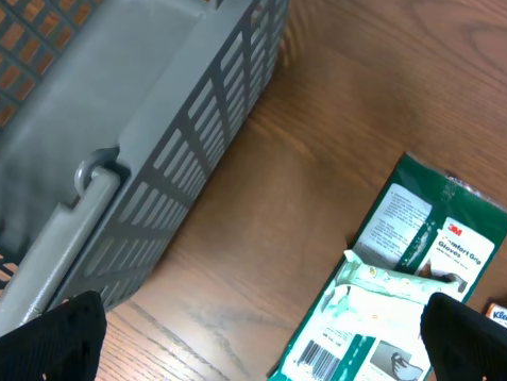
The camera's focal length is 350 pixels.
If a conveyor moved the green-and-white pack near (435, 227) sideways until it reached the gripper, would it carry the green-and-white pack near (435, 227) left or right in the camera image? Format: JSON

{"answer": "left"}

Suppose two grippers wait at opposite side edges of the image. Which one, right or left, has the longer reach to the grey basket near (79, 125)? Format: JSON

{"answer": "right"}

